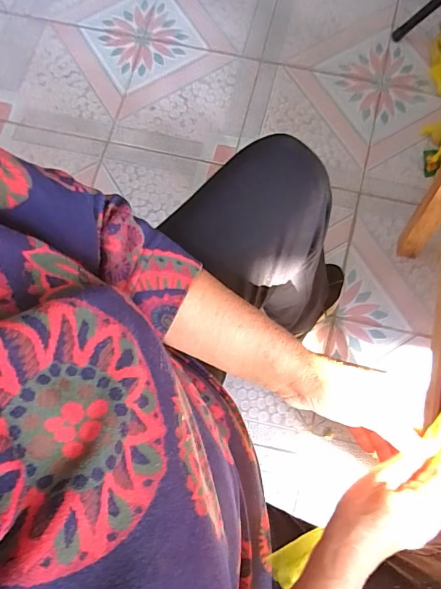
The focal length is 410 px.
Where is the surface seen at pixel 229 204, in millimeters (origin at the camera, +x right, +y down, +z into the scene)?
(14, -94, 491)

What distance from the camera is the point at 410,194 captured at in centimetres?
100.1

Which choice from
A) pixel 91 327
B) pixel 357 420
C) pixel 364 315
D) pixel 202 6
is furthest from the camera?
pixel 202 6

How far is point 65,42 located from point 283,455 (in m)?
1.164

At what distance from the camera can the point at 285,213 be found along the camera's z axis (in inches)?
18.95

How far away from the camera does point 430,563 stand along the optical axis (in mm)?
367

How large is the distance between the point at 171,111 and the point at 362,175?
1.610 feet

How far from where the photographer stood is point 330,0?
124.2cm

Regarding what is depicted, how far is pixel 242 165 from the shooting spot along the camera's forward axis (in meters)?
0.489

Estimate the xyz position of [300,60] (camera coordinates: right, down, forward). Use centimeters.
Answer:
(22.0, -58.4, 117.6)

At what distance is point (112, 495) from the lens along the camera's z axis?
18.0 cm

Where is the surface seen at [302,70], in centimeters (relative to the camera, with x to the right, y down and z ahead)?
(22.3, -56.0, 117.0)

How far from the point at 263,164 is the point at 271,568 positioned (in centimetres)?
41.7

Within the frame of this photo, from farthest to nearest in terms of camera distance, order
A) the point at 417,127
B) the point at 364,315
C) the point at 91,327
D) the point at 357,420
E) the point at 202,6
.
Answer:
the point at 202,6 → the point at 417,127 → the point at 364,315 → the point at 357,420 → the point at 91,327

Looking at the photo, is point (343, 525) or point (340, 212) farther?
point (340, 212)

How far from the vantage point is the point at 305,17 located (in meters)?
1.227

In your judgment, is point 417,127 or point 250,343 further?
point 417,127

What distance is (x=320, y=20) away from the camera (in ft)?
4.006

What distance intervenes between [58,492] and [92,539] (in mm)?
25

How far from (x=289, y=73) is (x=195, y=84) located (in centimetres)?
24.7

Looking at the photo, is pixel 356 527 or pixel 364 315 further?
pixel 364 315

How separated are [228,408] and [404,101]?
105.6 centimetres

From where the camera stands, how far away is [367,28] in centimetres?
117.9
